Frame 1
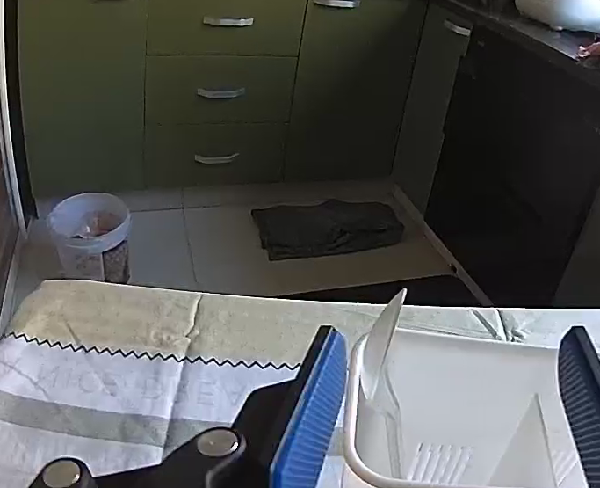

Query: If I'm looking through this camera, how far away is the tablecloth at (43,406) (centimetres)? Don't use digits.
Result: Thirty-two centimetres
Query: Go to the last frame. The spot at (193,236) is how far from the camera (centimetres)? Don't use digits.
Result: One hundred seventy-two centimetres
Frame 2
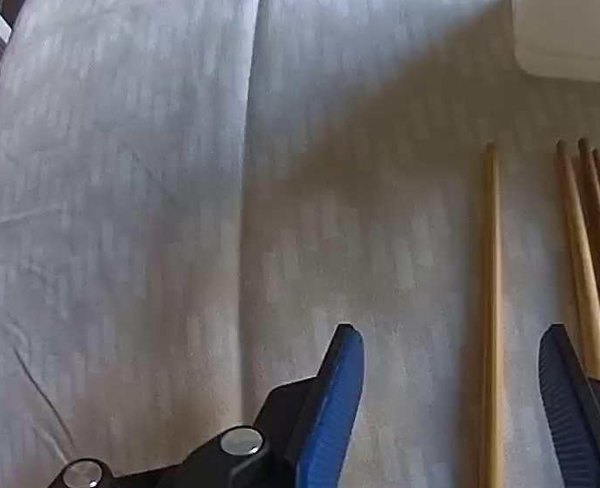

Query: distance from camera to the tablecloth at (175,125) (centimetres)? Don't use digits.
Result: Twenty centimetres
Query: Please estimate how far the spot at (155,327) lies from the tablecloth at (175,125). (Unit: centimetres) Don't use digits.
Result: Seven centimetres
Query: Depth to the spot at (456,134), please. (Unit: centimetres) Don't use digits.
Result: Seventeen centimetres
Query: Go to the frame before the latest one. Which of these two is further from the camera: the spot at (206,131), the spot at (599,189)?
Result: The spot at (206,131)
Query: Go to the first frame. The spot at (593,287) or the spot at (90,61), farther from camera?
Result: The spot at (90,61)
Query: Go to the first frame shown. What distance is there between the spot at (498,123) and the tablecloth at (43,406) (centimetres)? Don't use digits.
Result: One hundred twenty-five centimetres
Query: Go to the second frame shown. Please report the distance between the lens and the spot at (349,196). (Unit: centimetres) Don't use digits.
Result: Eighteen centimetres
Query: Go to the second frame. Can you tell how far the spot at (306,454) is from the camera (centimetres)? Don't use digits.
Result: Eight centimetres
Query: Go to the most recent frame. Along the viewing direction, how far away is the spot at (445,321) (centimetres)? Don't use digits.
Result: Sixteen centimetres
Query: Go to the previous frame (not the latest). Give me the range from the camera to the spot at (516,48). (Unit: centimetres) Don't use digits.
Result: One hundred eighteen centimetres
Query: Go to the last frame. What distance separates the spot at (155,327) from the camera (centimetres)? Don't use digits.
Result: Eighteen centimetres
